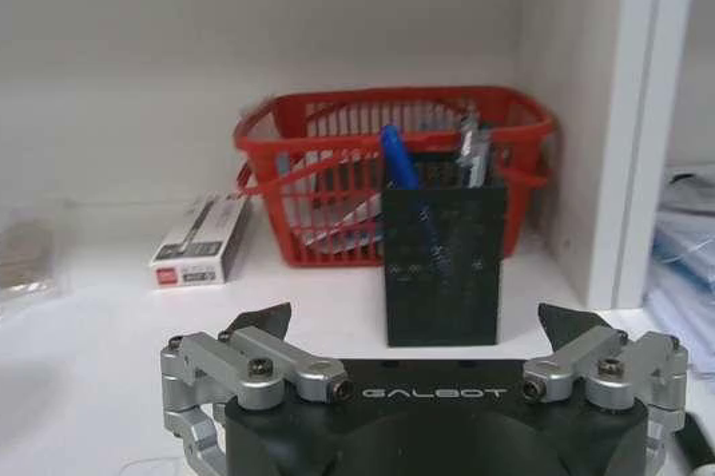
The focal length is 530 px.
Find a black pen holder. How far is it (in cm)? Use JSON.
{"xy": [441, 264], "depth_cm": 31.2}
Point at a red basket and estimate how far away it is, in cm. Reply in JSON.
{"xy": [304, 142], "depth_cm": 36.9}
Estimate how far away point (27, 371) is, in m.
0.328
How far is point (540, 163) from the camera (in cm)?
43.6
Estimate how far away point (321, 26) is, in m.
0.517
